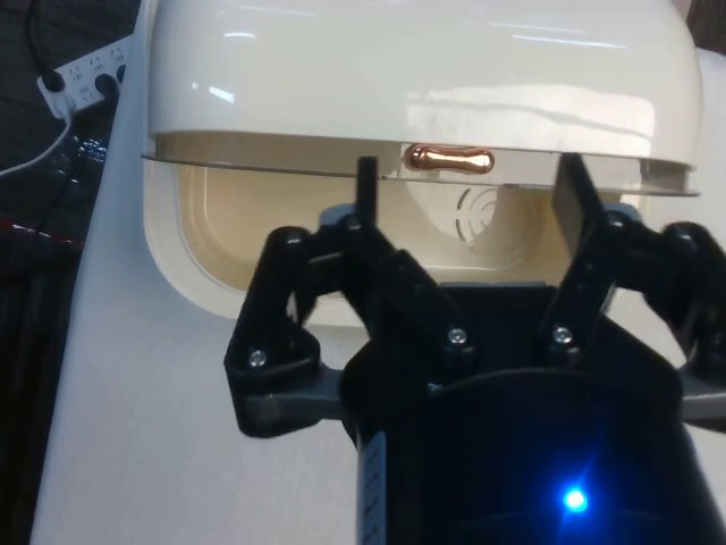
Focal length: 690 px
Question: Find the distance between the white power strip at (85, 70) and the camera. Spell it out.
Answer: one hundred thirty-five centimetres

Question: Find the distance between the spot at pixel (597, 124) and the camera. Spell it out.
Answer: thirty-five centimetres

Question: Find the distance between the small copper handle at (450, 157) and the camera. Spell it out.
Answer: thirty-seven centimetres

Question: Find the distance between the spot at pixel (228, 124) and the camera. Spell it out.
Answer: thirty-four centimetres

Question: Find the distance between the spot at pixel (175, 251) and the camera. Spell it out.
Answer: forty-seven centimetres

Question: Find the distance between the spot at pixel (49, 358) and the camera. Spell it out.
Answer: one hundred thirty-six centimetres

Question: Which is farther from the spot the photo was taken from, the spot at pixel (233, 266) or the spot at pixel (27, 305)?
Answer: the spot at pixel (27, 305)

